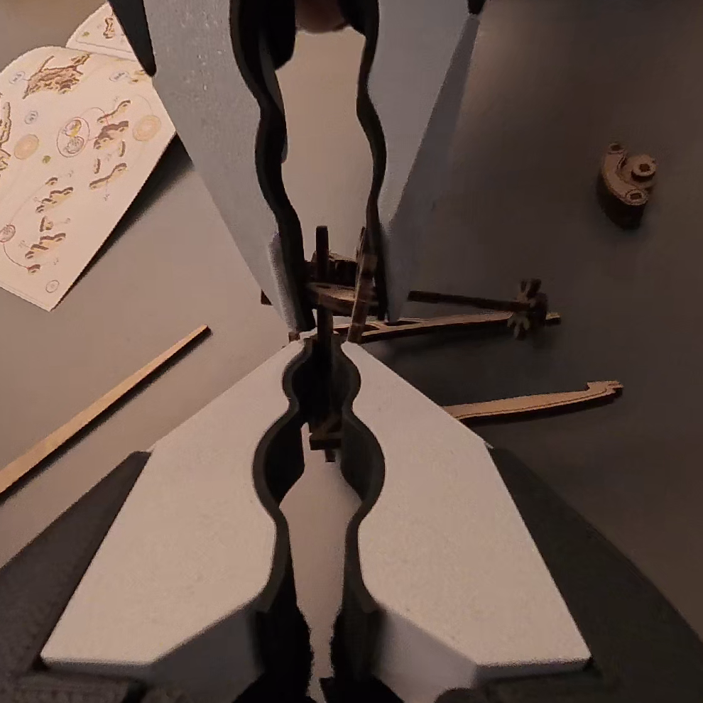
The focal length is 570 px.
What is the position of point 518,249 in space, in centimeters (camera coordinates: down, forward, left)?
(-3.5, 21.2, -6.0)

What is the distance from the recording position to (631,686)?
0.06 m

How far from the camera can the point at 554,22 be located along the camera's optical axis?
0.28m

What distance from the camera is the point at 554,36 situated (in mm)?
270

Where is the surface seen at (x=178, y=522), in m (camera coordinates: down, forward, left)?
(0.025, 0.080, 0.025)

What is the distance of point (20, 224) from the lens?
0.895ft

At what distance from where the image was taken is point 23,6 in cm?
40.1

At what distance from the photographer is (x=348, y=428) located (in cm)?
10.5

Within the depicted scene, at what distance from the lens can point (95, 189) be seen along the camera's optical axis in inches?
10.65

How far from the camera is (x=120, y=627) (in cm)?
6.5

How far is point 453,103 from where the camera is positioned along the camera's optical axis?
12.6 cm

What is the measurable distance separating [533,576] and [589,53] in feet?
0.83

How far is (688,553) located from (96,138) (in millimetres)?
297

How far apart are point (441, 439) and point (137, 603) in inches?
2.13

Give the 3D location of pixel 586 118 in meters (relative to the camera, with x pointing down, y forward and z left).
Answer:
(-0.091, 0.240, -0.093)
